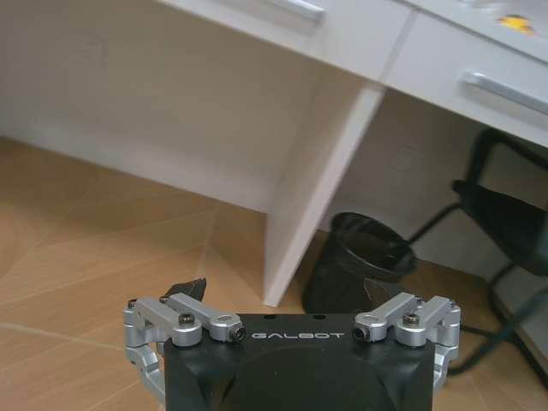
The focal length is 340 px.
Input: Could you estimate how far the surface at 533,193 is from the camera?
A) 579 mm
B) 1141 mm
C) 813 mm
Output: B
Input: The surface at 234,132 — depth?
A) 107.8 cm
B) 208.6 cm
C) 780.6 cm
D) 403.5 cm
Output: A
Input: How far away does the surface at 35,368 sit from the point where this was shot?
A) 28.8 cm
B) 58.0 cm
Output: B
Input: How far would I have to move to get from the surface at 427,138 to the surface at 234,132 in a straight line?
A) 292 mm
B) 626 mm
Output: B
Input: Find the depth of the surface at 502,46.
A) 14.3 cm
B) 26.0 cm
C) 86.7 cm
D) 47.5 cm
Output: D
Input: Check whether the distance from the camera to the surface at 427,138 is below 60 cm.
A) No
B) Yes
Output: A
